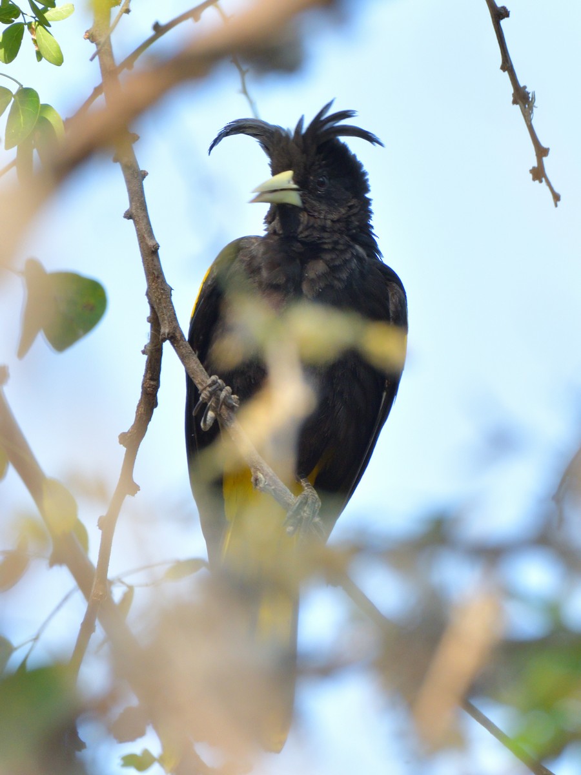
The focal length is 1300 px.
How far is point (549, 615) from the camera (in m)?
0.360
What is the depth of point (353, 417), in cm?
64.4
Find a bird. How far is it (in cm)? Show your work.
Pixel: (320, 375)
Opposite edges: (259, 743), (325, 105)
Span in pixels = sqrt((325 - 259)^2 + (743 - 105)^2) = 641 px
Physical span ≈ 31.0 cm
Distance = focal length * physical span / span in pixels = 1300 * 31.0 / 641 = 62.9 cm
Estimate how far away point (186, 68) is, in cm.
31.9
